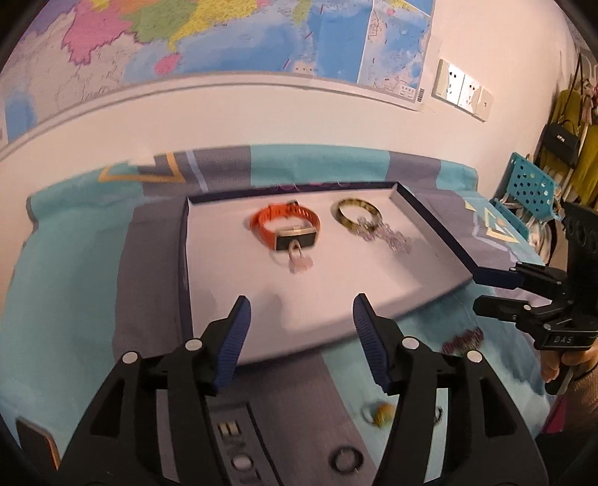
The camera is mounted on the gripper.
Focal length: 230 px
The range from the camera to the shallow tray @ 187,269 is 17.3 cm.
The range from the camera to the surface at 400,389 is 6.0 cm.
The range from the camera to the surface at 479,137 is 44.2 cm.
